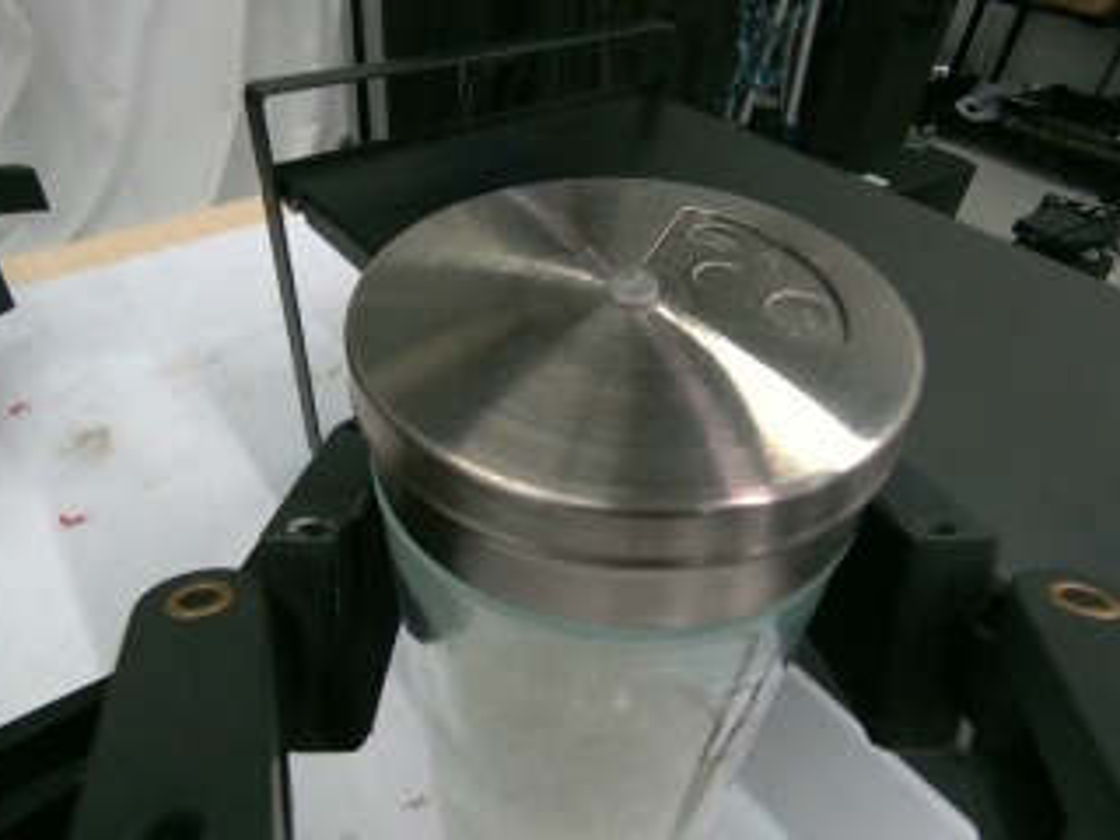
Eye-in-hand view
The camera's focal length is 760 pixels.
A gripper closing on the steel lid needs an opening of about 2 inches.
